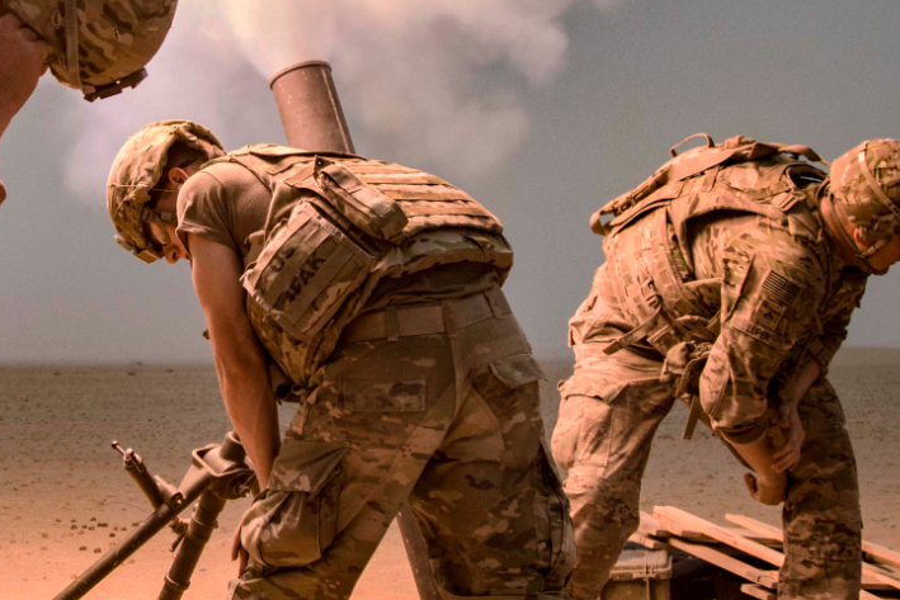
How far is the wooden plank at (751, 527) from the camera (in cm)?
594.1
